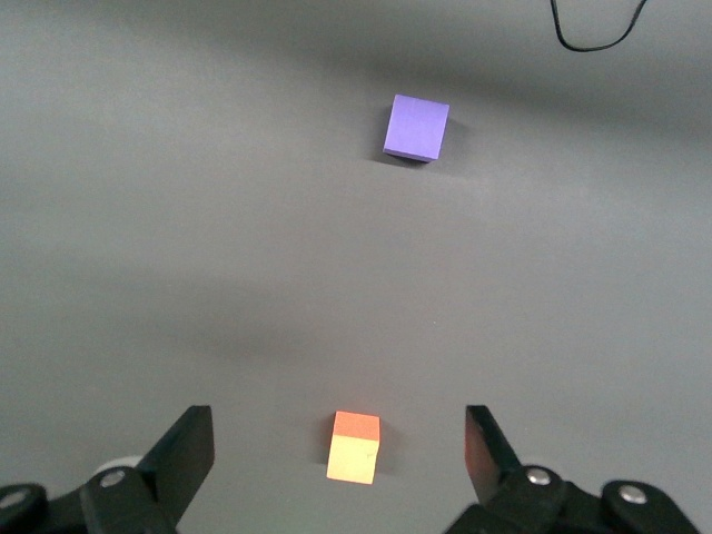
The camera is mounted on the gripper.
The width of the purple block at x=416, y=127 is 2.4 inches.
